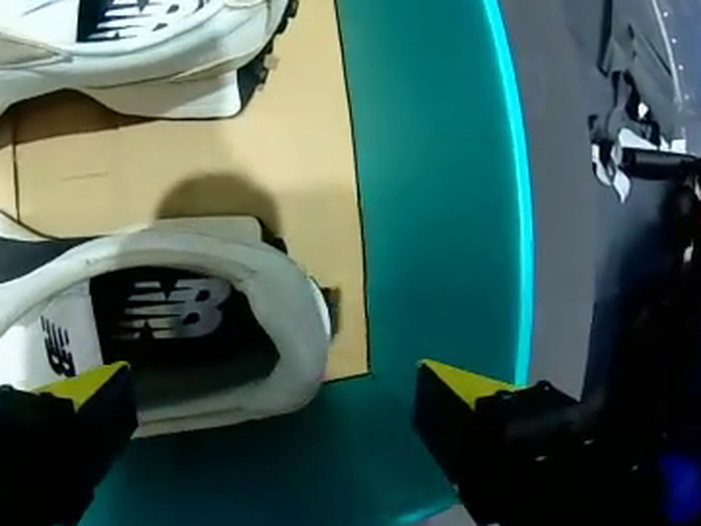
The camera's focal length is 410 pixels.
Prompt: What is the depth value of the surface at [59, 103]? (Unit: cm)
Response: About 17.8 centimetres from the camera.

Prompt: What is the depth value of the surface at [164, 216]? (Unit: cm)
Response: About 21.3 centimetres from the camera.

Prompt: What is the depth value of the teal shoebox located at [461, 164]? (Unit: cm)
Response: About 16.1 centimetres from the camera.

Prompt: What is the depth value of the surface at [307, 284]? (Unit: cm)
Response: About 14.3 centimetres from the camera.

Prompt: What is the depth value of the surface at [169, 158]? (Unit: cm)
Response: About 20.9 centimetres from the camera.

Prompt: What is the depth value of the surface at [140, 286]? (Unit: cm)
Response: About 16.9 centimetres from the camera.

